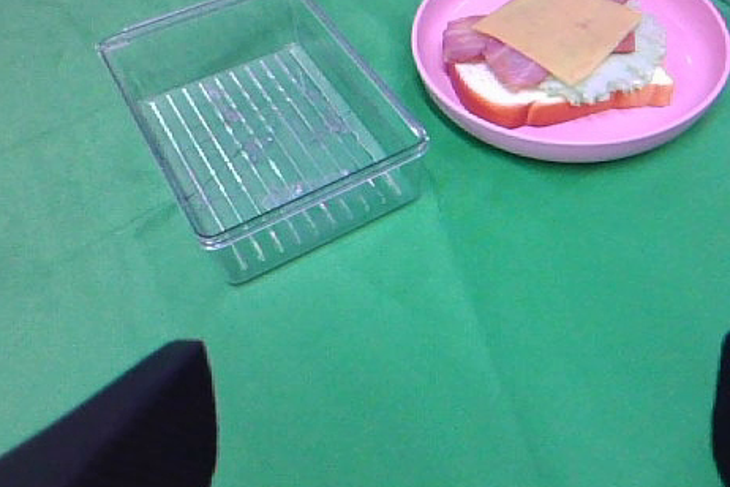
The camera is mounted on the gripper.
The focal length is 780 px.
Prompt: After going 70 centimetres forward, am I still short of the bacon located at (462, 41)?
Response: No

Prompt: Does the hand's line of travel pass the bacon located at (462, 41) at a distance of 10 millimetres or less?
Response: No

